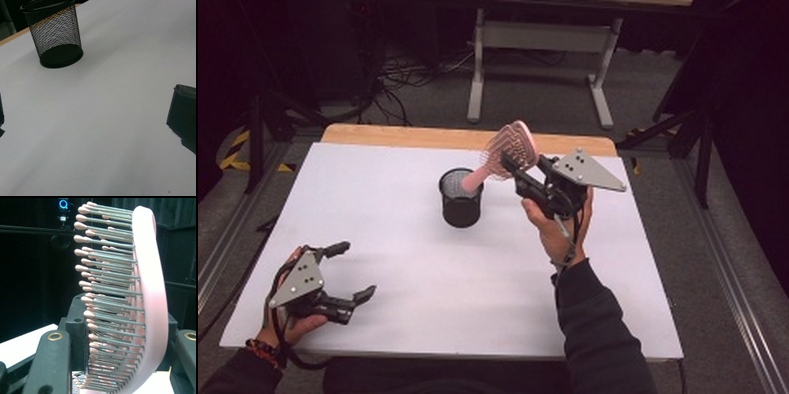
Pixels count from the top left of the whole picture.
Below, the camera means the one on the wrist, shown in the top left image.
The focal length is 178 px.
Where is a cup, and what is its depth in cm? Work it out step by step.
Pixel: (57, 34)
Edge pixels: (32, 36), (78, 28)
Span in the image = sqrt((78 - 32)^2 + (36 - 28)^2) = 47 px
Real span ≈ 7.7 cm
Depth = focal length * real span / span in the image = 178 * 7.7 / 47 = 29.2 cm
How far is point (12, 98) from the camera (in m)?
0.265
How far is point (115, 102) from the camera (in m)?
0.218
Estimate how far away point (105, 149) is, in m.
0.170
